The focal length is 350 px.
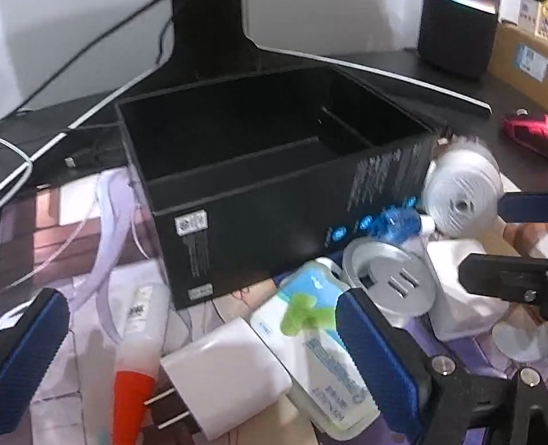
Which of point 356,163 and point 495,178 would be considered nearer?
point 356,163

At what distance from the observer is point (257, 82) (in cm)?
24.4

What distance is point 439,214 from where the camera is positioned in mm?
228

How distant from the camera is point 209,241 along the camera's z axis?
155 mm

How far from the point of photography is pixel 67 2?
39.4 cm

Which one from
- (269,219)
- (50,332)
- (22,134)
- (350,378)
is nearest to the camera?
(50,332)

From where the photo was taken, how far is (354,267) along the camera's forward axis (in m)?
0.184

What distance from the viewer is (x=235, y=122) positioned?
259 millimetres

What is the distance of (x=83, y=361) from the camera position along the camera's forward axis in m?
0.153

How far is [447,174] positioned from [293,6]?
0.514 meters

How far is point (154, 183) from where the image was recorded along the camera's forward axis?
0.253 metres

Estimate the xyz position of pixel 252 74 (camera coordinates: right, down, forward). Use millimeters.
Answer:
(-13, -107, 239)

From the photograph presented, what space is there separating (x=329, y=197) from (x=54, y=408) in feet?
0.581

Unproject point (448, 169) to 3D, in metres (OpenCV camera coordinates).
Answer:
(0.117, -0.032, 0.211)

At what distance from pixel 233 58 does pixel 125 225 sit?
284 mm

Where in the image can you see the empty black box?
(263,179)

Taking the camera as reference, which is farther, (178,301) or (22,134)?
(22,134)

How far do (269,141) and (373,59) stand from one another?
1.098ft
